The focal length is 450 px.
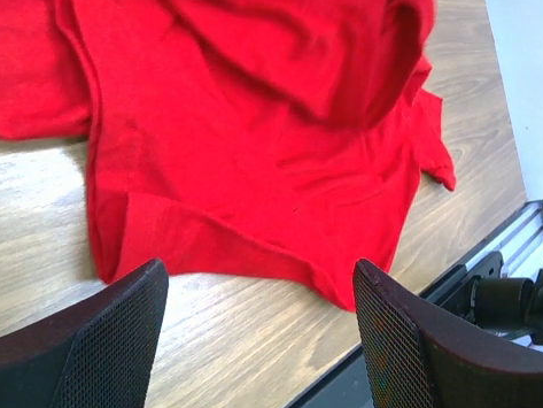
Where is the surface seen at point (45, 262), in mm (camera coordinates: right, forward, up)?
(-112, 222, -29)

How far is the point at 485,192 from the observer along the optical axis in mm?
593

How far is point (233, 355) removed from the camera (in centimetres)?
29.2

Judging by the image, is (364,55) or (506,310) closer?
(364,55)

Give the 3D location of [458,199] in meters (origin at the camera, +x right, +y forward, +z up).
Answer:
(0.225, 0.538, 0.005)

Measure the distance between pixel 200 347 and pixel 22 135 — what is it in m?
0.156

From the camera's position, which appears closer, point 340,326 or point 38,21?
point 38,21

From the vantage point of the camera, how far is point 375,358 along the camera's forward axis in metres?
0.118

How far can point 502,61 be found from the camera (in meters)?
0.696

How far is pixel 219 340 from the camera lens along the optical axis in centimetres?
28.6

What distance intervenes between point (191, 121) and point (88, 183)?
0.227 ft

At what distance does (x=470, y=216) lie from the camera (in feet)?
1.822

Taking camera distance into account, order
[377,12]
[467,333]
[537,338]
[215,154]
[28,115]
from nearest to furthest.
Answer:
[467,333] < [28,115] < [215,154] < [377,12] < [537,338]

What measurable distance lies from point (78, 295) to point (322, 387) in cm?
20.4

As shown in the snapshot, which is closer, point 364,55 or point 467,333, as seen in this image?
point 467,333

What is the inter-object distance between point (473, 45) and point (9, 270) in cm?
62.9

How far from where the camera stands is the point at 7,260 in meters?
0.211

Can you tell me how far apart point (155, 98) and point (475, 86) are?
509 millimetres

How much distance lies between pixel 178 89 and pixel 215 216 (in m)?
0.077

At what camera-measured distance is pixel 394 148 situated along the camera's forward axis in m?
0.427

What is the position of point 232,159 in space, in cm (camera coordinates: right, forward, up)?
(-2.5, 28.8, 2.8)

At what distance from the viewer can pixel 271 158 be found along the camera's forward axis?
31.5 cm

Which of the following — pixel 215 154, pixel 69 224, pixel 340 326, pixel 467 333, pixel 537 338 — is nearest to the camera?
pixel 467 333
